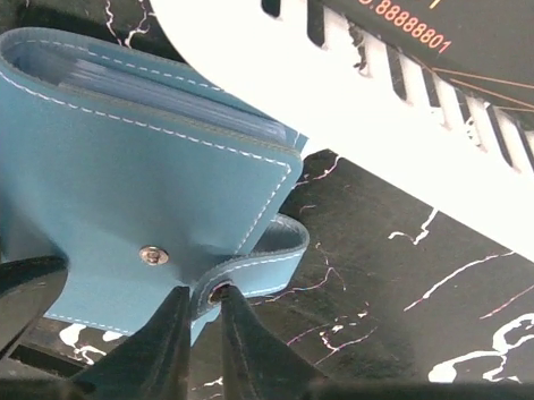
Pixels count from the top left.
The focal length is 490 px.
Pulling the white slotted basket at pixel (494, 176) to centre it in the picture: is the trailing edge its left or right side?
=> right
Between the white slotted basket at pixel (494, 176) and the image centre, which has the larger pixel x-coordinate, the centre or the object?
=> the object
